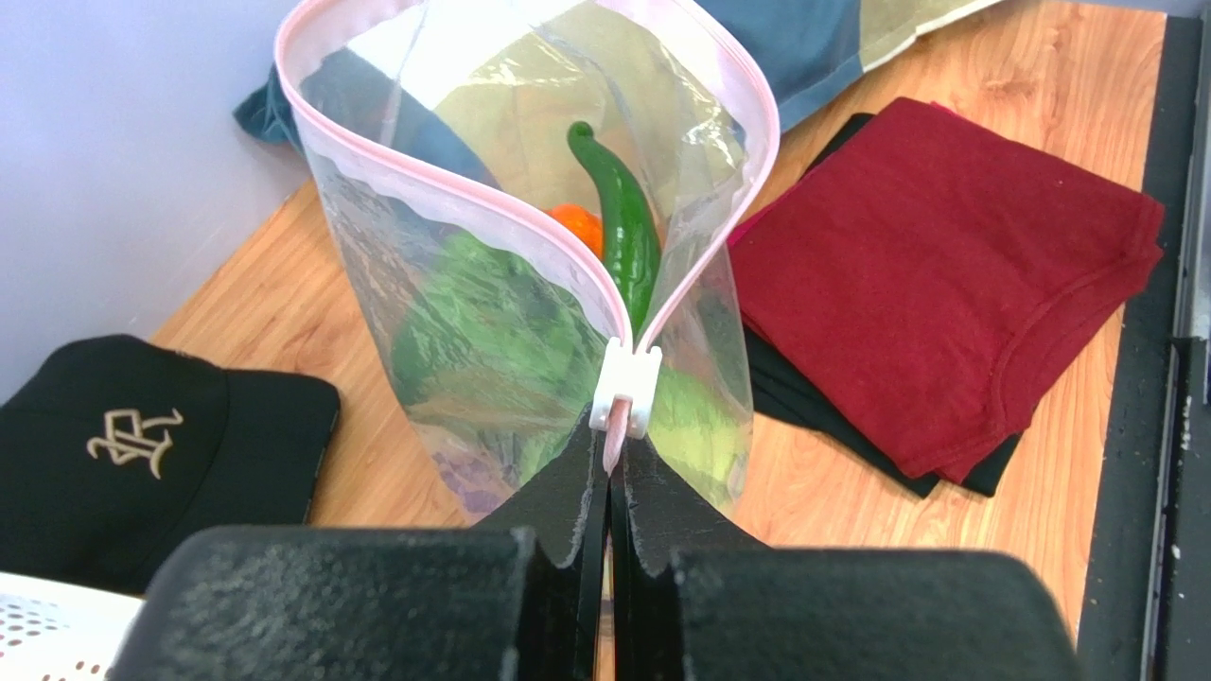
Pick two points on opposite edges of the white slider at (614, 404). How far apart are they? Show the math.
Actual size ≈ 1.2 cm
Opposite edges: (593, 400), (650, 413)
Size in the image = √((650 - 593)² + (413 - 400)²) = 58 px
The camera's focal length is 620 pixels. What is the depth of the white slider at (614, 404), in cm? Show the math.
Distance = focal length · actual size / size in the image = 620 · 1.2 / 58 = 12.8 cm
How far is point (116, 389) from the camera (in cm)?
40.0
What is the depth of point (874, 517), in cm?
38.1
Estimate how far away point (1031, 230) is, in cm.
43.2
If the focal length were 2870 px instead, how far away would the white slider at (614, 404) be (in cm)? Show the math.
Distance = focal length · actual size / size in the image = 2870 · 1.2 / 58 = 59.4 cm
